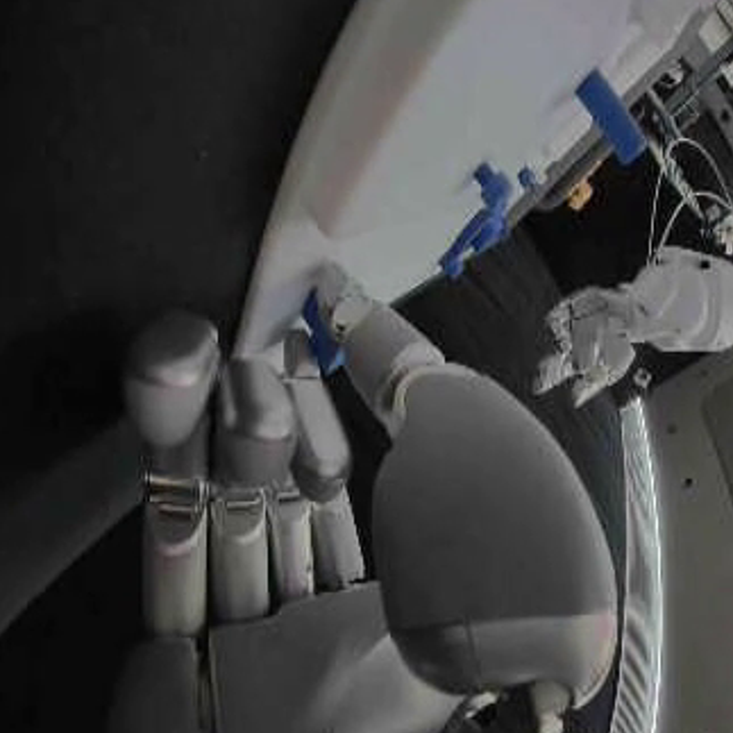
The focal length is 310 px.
how far behind the spot at pixel (293,180), depth-wise, is the spot at pixel (336,262)? Answer in a sentence.
How much farther the spot at pixel (336,262) is than the spot at pixel (293,180) from the camera: 5.3 centimetres.
I'd like to know how much farther the spot at pixel (409,275) is than the spot at pixel (439,184) from where the camera is. Answer in a sentence.
The depth gap between the spot at pixel (439,184) and the farther spot at pixel (409,275) is 15.1 centimetres.
Determine whether the spot at pixel (382,178) is located at a distance greater than 4 centimetres from the camera.
yes
